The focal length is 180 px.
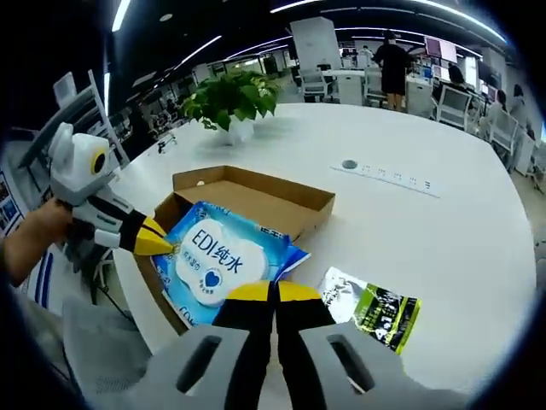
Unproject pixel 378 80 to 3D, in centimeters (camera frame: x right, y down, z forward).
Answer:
(165.2, -191.4, 199.5)

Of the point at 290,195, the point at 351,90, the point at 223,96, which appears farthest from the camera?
the point at 351,90

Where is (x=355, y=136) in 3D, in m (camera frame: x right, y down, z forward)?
(0.274, -0.221, 0.531)

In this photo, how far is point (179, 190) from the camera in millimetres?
364

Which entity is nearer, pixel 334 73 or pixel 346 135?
pixel 346 135

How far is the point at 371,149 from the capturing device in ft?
1.505

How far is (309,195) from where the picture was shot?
326 mm

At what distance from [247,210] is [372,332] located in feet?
0.899

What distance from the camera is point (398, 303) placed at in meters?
0.175

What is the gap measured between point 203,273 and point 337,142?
528mm

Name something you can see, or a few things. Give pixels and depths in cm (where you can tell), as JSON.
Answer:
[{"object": "potted plant", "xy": [230, 98], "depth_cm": 52.7}, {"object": "table", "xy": [426, 231], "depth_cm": 23.7}, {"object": "box", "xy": [256, 191], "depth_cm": 39.5}, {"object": "pack", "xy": [217, 260], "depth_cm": 15.0}, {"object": "round cable port", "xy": [350, 165]}]

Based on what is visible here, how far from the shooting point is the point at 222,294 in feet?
0.422

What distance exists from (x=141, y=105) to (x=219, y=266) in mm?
7171

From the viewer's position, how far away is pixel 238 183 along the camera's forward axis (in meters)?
0.434

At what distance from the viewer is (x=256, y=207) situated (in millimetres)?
323

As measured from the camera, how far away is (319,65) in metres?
4.018

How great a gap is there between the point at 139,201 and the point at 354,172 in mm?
764
